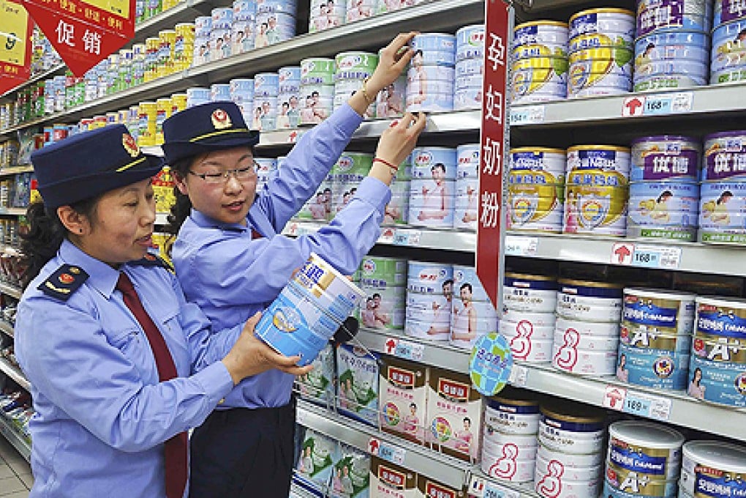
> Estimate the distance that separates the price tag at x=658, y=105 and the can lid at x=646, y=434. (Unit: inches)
roughly 22.6 inches
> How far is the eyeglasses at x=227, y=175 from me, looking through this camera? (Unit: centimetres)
Its depth is about 169.8 centimetres.
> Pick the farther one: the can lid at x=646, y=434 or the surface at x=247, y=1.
That's the surface at x=247, y=1.
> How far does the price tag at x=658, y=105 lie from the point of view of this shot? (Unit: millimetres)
About 1499 millimetres from the camera.
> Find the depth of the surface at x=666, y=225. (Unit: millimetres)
Close to 1522 millimetres.
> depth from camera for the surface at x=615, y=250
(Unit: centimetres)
Somewhere near 154.3 centimetres.
